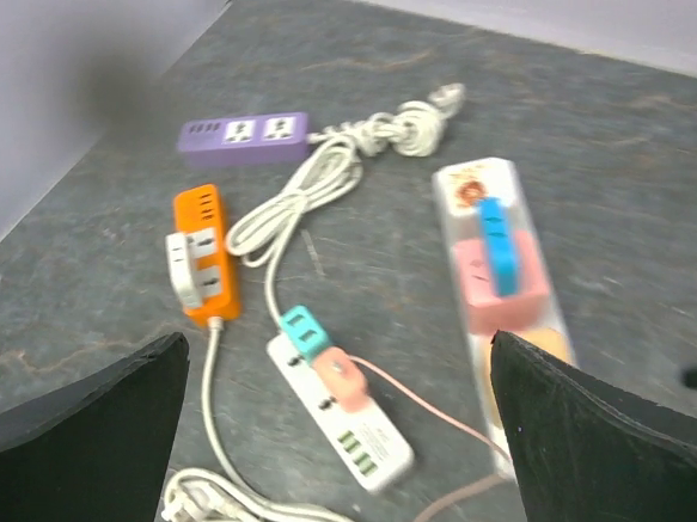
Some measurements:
Distance from the fingertips to the white socket block at pixel (361, 433): 28.7 centimeters.
Distance from the fingertips to the orange power strip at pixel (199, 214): 44.7 centimeters.
